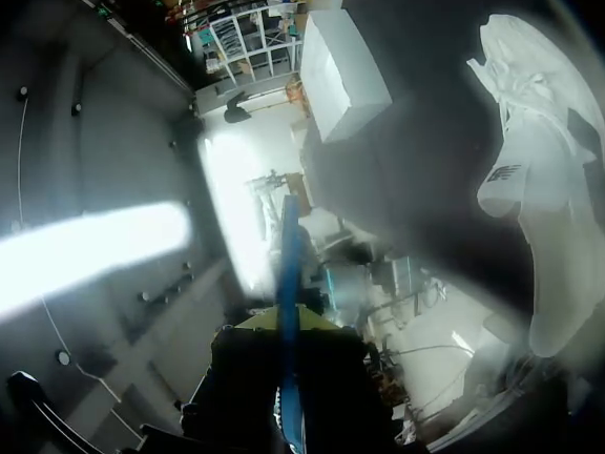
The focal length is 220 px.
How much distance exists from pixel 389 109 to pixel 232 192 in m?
4.363

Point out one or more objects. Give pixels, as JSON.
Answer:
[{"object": "white shoe", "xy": [545, 181]}, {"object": "insole", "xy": [289, 287]}]

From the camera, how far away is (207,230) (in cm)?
442.3

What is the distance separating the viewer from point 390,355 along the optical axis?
341.2cm

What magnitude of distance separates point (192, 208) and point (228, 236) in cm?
100.8

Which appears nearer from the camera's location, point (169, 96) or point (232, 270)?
point (169, 96)

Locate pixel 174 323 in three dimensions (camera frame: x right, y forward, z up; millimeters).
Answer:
(-1790, 2552, -1374)

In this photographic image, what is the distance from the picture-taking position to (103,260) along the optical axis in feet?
5.148

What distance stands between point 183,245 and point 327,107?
368.8 cm

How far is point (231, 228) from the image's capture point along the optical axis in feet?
14.655

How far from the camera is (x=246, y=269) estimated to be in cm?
452.8

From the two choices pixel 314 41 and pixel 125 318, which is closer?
pixel 314 41

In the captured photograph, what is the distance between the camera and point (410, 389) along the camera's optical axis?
261.9 centimetres

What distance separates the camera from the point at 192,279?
3.509 metres

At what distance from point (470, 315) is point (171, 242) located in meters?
3.860

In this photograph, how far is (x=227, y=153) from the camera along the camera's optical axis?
4374mm

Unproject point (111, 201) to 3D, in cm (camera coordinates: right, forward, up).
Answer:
(-236.9, 199.5, 32.1)

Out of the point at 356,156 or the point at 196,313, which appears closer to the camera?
the point at 356,156
